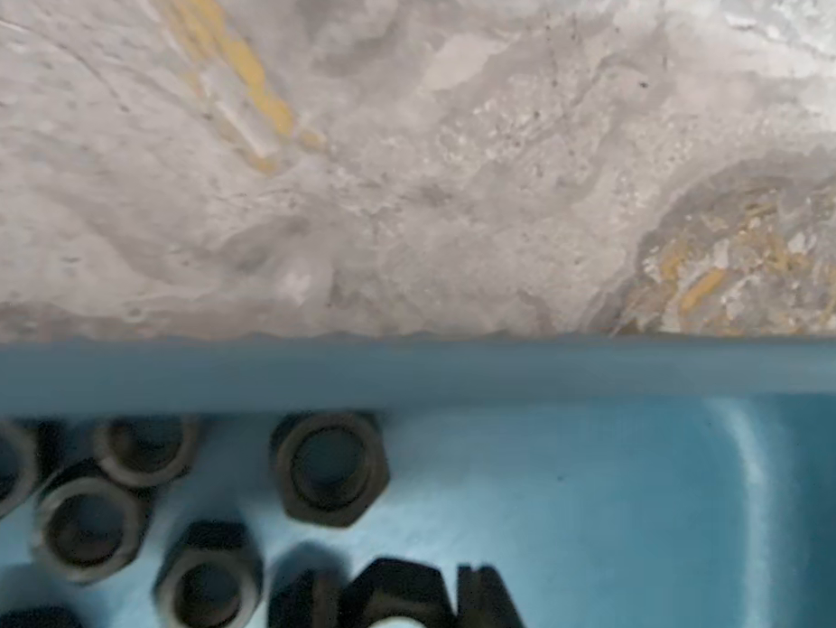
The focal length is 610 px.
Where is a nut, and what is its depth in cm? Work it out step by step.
Location: (331, 461)
Edges: (274, 476), (387, 464)
Size in the image = sqrt((387 - 274)^2 + (476 - 464)^2) = 114 px
Physical size: about 2.0 cm
Distance = focal length * physical size / size in the image = 610 * 2.0 / 114 = 10.7 cm
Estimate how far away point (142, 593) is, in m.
0.114
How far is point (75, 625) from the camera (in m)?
0.112
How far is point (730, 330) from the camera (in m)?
0.138
